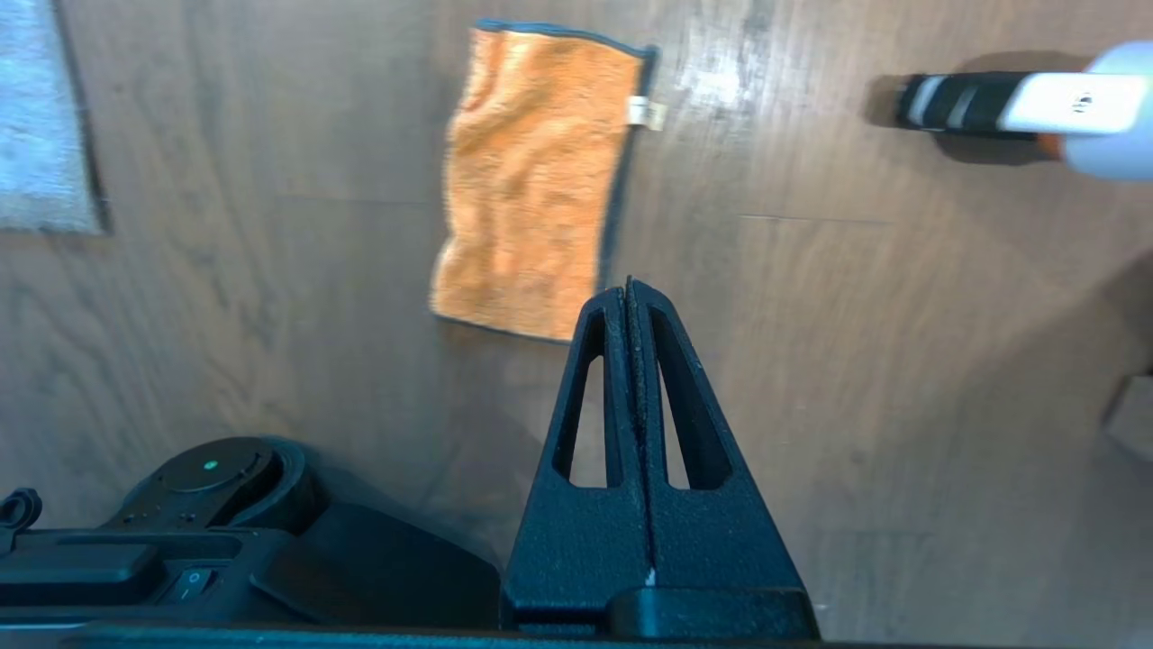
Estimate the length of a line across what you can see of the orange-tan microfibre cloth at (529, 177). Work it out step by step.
Real size ~ 13.7 cm
Edge pixels: (447, 159), (620, 199)
Size in the image = sqrt((620 - 447)**2 + (199 - 159)**2) = 178 px
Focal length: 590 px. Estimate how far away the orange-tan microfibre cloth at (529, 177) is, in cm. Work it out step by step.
Depth = focal length * real size / size in the image = 590 * 13.7 / 178 = 45.4 cm
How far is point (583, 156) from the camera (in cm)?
44.1
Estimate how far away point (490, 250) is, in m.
0.468
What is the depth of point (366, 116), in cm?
44.5
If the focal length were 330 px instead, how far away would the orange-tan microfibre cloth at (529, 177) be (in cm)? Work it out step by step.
Depth = focal length * real size / size in the image = 330 * 13.7 / 178 = 25.4 cm
